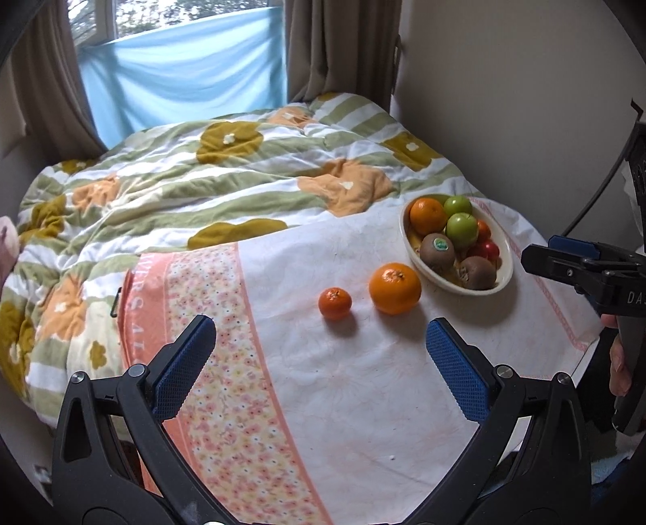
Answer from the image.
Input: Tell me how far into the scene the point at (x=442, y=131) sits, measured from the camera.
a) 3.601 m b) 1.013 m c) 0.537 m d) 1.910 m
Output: b
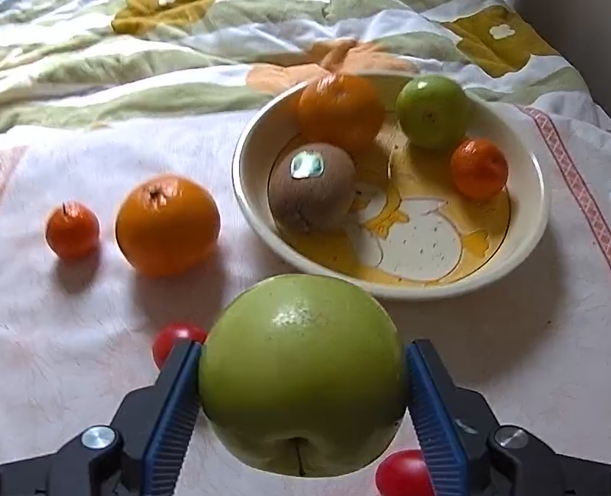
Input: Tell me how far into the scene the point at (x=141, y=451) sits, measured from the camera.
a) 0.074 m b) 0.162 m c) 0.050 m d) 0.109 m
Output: a
